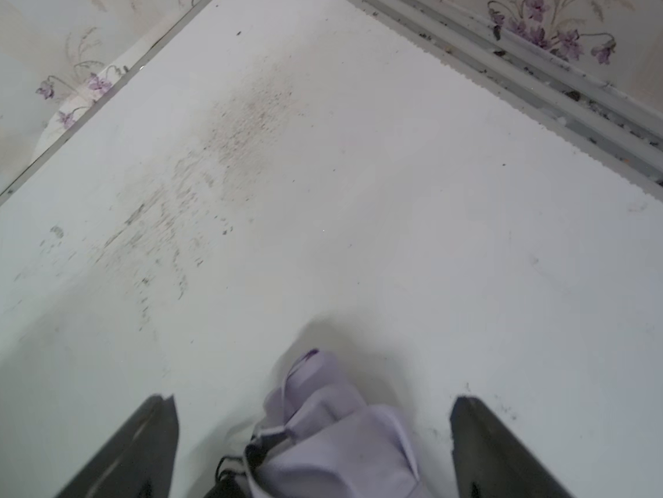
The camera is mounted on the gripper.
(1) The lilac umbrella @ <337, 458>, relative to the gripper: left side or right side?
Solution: right
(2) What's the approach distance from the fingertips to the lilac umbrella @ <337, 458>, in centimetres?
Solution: 5
